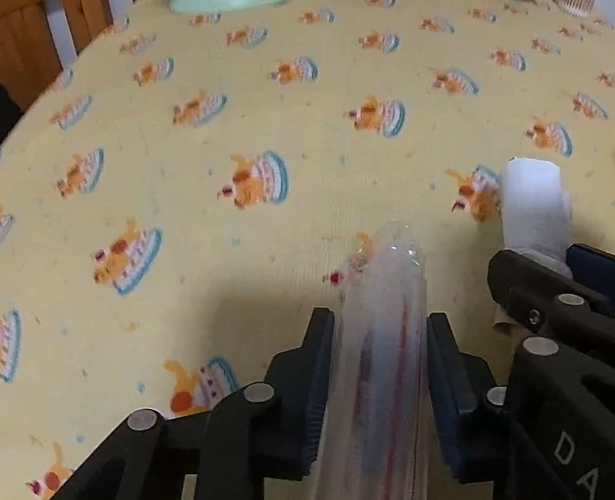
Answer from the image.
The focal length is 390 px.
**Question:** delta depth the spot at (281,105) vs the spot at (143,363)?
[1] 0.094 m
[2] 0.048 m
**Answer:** 1

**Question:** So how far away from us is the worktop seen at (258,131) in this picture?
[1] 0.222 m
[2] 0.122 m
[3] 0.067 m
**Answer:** 1

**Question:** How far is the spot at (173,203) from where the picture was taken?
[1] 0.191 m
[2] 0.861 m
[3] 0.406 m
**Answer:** 1

